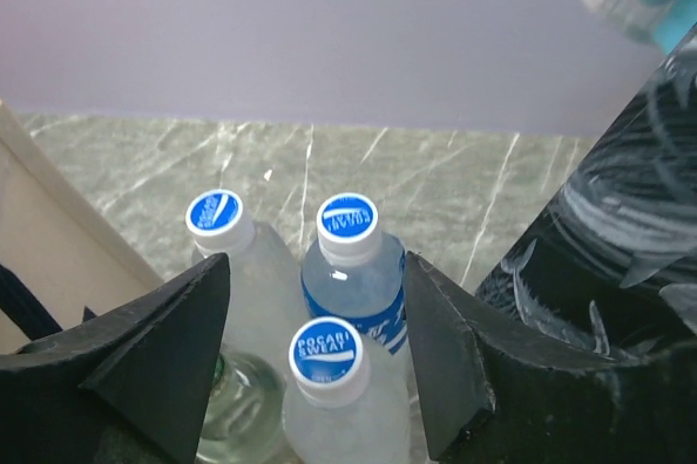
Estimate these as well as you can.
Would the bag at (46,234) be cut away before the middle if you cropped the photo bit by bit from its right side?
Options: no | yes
no
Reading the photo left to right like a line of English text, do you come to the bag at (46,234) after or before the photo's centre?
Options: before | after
before
